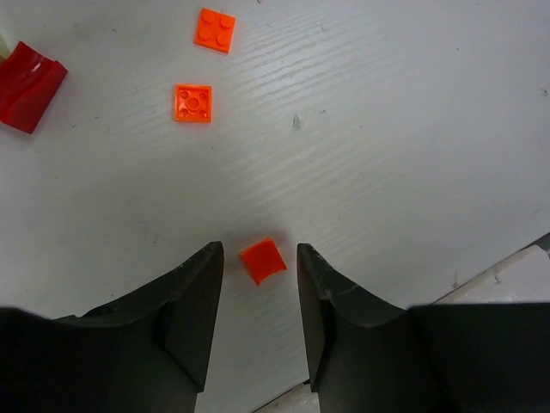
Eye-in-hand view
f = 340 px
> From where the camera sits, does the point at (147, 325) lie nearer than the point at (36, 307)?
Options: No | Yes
Yes
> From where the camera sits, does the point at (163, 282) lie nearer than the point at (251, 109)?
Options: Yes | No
Yes
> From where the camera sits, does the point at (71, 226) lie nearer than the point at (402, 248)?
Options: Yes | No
Yes
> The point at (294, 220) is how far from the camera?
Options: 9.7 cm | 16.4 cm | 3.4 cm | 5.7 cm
16.4 cm
